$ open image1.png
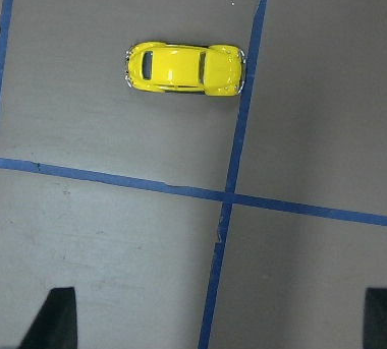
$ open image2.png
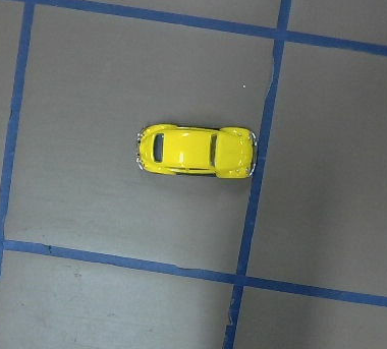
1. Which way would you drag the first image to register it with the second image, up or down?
down
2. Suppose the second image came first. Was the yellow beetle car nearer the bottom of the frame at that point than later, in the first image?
yes
